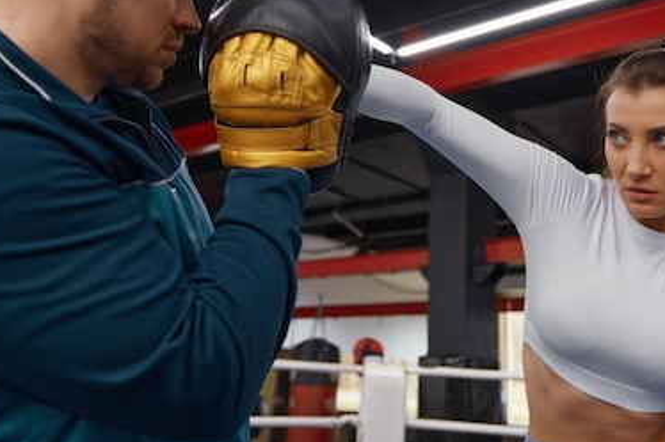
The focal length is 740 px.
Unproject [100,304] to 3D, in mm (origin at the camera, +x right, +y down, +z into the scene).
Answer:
(-180, 64, 591)

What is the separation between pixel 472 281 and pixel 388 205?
4.24 m

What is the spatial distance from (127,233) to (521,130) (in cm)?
678

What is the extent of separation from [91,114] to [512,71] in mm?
4358

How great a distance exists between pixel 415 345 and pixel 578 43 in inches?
401

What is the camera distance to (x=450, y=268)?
250 inches

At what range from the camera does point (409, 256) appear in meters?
7.94

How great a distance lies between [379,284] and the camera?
14119mm

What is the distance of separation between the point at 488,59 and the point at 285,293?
4.49 m

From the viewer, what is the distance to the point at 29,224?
0.60 meters

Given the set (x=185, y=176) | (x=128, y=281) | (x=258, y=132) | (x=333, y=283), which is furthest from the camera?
(x=333, y=283)

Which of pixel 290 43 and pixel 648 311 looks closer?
pixel 290 43

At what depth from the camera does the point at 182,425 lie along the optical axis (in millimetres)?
617

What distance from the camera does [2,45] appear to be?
0.71 meters

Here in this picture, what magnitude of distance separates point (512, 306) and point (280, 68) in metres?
9.58

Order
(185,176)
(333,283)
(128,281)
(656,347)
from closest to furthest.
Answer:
1. (128,281)
2. (185,176)
3. (656,347)
4. (333,283)

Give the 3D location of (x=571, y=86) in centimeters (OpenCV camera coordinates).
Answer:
(201, -114, 614)

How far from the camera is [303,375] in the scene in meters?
9.07

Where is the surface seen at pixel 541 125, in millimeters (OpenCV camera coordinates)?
(2012, -925, 7059)

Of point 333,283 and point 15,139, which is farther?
point 333,283

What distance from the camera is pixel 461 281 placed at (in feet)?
20.5

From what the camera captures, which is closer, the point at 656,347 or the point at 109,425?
the point at 109,425

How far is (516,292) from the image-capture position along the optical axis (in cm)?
1276
